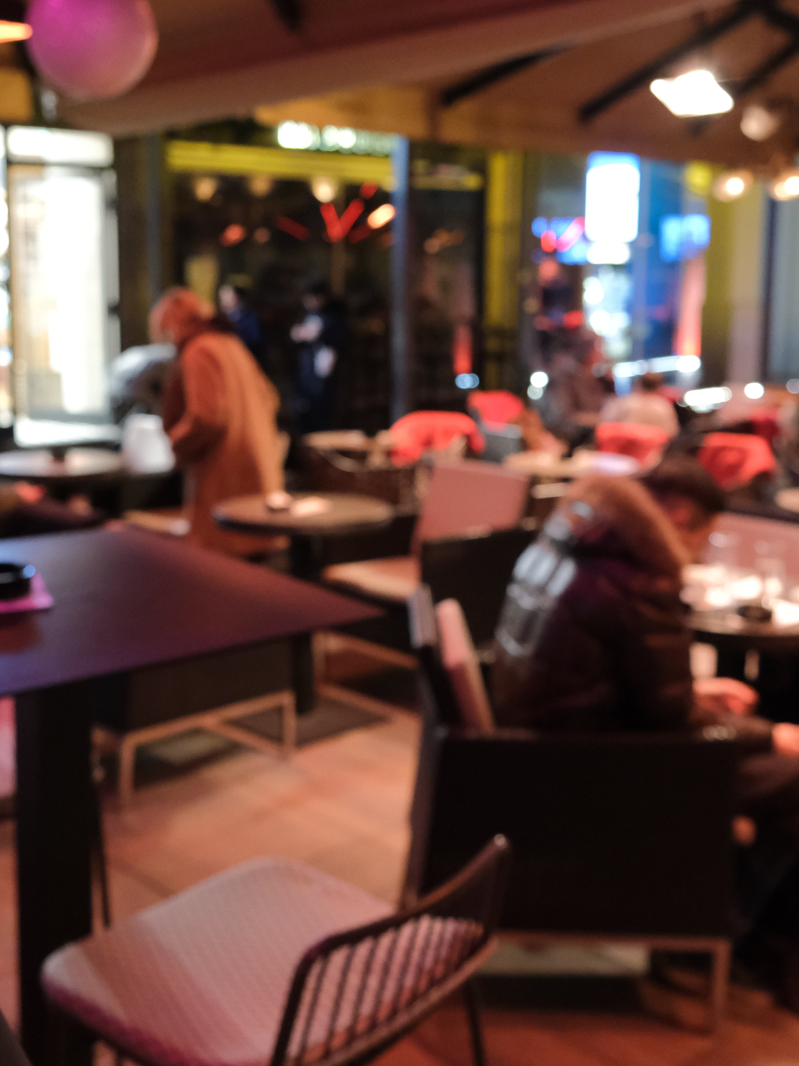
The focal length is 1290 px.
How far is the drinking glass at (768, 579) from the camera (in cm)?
324.3
